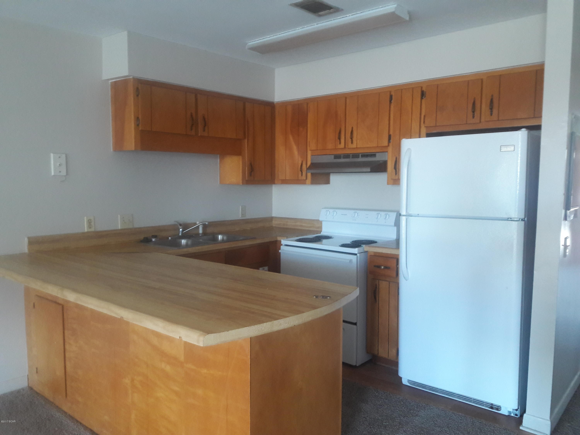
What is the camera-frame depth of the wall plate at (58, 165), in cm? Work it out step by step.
Edges: (58, 153), (58, 175)
True size across the line of sight ≈ 15.4 cm
Size in pixels = 175 − 153 = 22 px
Focal length ≈ 470 px
Depth = focal length × true size / size in pixels = 470 × 15.4 / 22 = 329.0 cm
